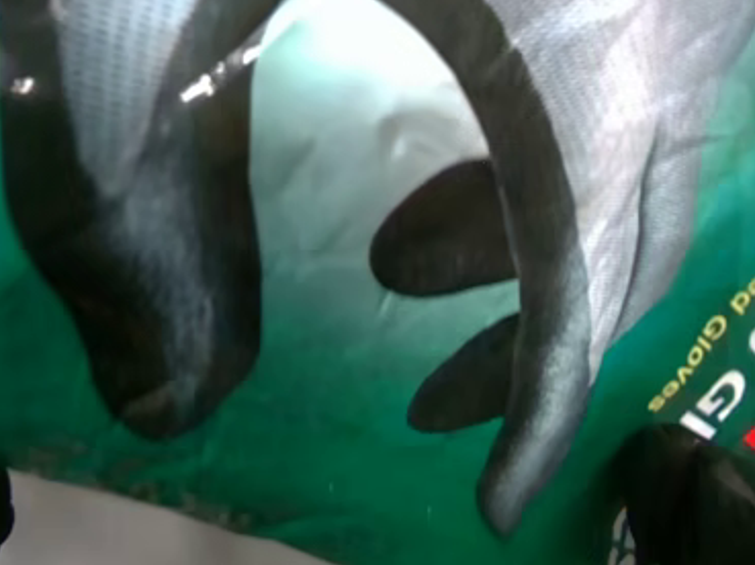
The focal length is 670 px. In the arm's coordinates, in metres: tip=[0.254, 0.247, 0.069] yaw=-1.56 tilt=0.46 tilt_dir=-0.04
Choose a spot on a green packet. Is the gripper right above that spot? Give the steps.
Green packet: at (258, 187)
Going straight down, the gripper lands at: (321, 461)
Gap right in the picture ≈ -0.007 m
Gap up in the picture ≈ 0.036 m
Picture right, in the arm's axes = (cos(yaw), sin(yaw)) = (cos(-1.56), sin(-1.56)) = (0.011, -1.000)
Picture up, in the arm's axes = (-sin(yaw), cos(yaw)) = (1.000, 0.011)
Move = gap right × picture right + gap up × picture up = -0.007 × (0.011, -1.000) + 0.036 × (1.000, 0.011) = (0.036, 0.007) m
Goal = tip + move = (0.254, 0.247) + (0.036, 0.007) = (0.290, 0.254) m
Length of the move = √(0.036² + 0.007²) = 0.037 m
Lined up (within 0.02 m)? 0.037 ≥ 0.02, so no
